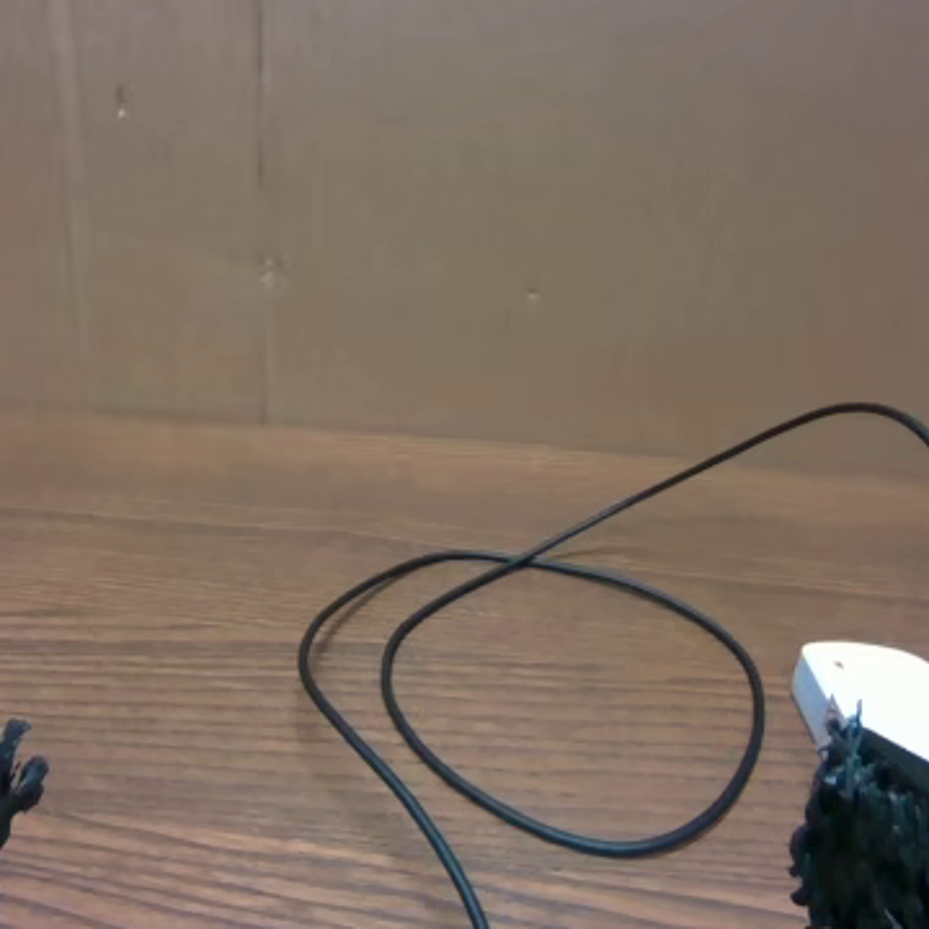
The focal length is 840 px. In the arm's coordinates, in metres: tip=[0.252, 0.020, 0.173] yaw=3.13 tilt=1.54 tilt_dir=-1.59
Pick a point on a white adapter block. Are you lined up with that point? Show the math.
White adapter block: at (850, 667)
Going straight down, the gripper lands: below the picture
Gap right in the picture ≈ 0.198 m
Gap up in the picture ≈ 0.221 m
Picture right, in the arm's axes = (cos(yaw), sin(yaw)) = (cos(3.13), sin(3.13)) = (-1.000, 0.012)
Picture up, in the arm's axes = (-sin(yaw), cos(yaw)) = (-0.012, -1.000)
Move = gap right × picture right + gap up × picture up = 0.198 × (-1.000, 0.012) + 0.221 × (-0.012, -1.000) = (-0.201, -0.219) m
Target = tip + move = (0.252, 0.020) + (-0.201, -0.219) = (0.051, -0.199) m
Length of the move = √((-0.201)² + (-0.219)²) = 0.297 m
Lined up (within 0.02 m)? 0.297 ≥ 0.02, so no
